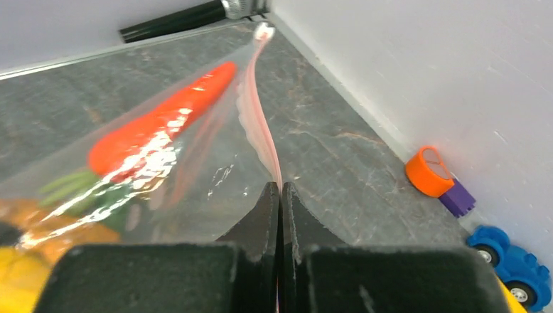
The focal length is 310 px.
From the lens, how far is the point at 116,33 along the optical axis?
518mm

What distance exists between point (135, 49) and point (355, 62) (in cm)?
33.8

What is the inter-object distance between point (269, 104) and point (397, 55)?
18.9cm

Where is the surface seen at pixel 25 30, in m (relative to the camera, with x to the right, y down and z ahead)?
(-0.358, -0.179, 0.444)

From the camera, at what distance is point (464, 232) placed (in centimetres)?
37.8

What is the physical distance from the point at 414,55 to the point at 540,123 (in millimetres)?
158

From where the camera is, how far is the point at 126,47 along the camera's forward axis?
46.8 cm

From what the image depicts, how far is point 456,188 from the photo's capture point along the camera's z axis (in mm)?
394

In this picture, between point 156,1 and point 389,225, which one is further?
point 156,1

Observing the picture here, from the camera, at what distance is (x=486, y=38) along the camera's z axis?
12.28 inches

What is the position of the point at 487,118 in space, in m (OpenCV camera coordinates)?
(0.242, -0.044, 0.343)

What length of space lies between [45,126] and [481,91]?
50.9cm

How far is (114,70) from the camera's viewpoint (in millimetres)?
436

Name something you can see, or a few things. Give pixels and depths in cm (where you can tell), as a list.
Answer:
- pink zipper (259, 117)
- orange tape roll (429, 172): 38.2 cm
- orange carrot (163, 120)
- blue toy car (511, 266): 33.7 cm

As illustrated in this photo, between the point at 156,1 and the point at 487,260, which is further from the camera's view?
the point at 156,1

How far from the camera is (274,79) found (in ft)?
1.566

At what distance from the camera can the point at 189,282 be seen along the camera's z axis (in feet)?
0.104

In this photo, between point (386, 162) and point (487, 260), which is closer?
point (487, 260)
